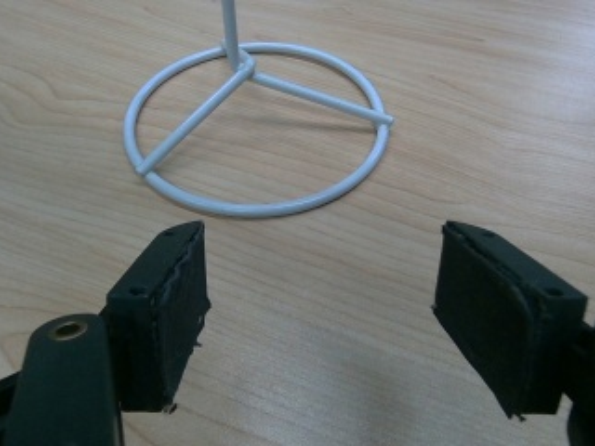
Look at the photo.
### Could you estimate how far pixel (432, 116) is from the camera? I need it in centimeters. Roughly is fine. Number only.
22

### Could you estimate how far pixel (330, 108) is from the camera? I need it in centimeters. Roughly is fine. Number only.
22

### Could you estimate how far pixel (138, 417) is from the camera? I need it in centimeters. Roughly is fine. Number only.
12

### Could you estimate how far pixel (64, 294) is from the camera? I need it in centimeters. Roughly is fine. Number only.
15

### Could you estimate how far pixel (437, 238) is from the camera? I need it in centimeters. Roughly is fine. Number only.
17

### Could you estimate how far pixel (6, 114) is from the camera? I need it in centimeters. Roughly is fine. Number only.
21

